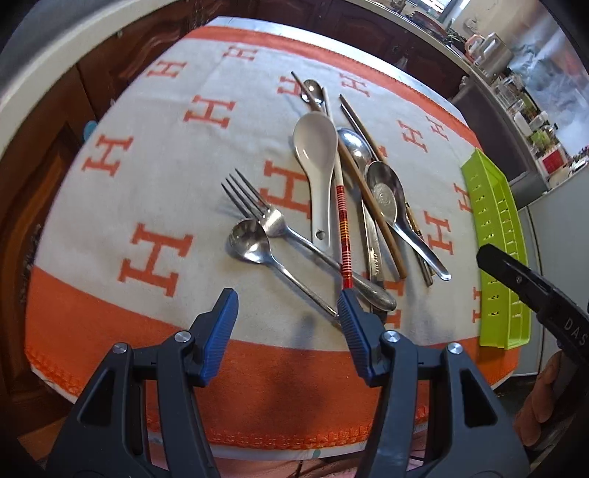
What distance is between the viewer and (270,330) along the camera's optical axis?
137 millimetres

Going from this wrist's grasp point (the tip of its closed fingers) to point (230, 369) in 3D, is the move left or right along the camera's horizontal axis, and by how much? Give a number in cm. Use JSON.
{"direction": "left", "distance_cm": 3.6}

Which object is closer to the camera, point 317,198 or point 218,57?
point 317,198

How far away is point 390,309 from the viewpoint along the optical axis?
0.510 ft

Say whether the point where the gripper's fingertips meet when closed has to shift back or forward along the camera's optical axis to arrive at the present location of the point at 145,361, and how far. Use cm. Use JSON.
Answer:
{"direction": "back", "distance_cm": 6.8}

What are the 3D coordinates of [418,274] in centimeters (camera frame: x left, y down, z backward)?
(-11.9, 4.0, -18.3)

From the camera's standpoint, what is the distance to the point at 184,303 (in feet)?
0.421

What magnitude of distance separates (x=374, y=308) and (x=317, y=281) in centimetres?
5.3

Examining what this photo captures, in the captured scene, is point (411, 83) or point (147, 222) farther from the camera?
point (411, 83)

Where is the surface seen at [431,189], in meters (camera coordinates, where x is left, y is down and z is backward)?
(-0.173, -0.050, -0.232)

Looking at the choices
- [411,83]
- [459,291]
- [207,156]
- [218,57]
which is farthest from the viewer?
[411,83]

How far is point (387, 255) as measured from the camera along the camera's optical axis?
0.593 feet

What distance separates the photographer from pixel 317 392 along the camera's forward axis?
0.417 ft

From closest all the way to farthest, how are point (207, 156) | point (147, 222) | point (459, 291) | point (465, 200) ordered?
point (147, 222), point (207, 156), point (459, 291), point (465, 200)

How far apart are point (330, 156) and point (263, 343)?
154mm

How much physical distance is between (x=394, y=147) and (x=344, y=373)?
244 millimetres

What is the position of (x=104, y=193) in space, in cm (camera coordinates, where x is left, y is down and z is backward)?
(14.8, -3.0, -13.5)

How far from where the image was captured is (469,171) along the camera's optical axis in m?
0.262

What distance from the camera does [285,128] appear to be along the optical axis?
0.664 feet

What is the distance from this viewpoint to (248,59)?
0.238 metres

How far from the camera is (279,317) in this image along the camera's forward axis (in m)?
0.141

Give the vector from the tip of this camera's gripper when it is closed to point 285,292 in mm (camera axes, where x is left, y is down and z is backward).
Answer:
(2, 6, -18)

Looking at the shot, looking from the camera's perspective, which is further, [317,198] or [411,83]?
[411,83]

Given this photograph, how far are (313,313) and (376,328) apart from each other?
0.069 metres

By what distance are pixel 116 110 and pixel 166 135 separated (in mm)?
87

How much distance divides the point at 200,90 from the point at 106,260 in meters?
0.192

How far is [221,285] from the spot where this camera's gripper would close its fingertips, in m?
0.044
